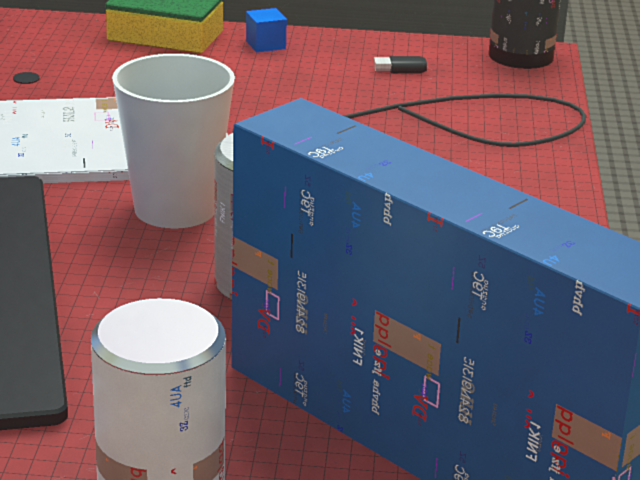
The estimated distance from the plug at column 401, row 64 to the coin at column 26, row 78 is 34.8 cm.
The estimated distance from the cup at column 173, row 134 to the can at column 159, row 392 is 34.3 cm.
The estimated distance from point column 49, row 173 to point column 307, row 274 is 37.7 cm.
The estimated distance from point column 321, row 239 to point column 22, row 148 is 44.3 cm.
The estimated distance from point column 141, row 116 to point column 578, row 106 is 46.1 cm.
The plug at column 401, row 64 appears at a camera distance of 145.2 cm.
